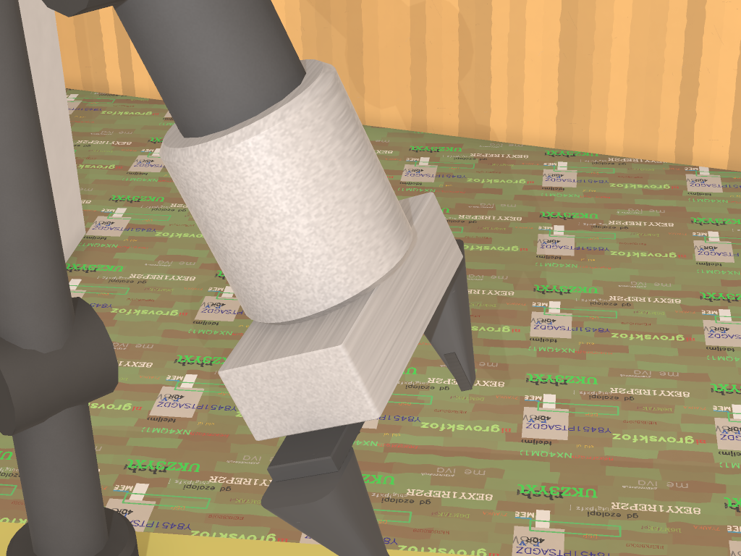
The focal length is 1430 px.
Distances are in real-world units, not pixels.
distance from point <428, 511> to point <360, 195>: 5 feet
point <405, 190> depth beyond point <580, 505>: 3 feet
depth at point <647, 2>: 10 feet
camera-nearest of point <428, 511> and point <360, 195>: point <360, 195>
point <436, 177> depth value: 10 feet
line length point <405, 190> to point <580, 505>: 4 feet
